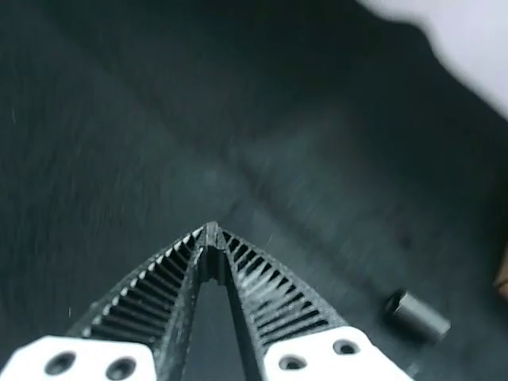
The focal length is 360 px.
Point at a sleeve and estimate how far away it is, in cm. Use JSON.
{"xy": [417, 316], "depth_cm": 22.2}
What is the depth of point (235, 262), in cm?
10.8
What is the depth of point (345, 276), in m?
0.23
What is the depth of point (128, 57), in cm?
26.5
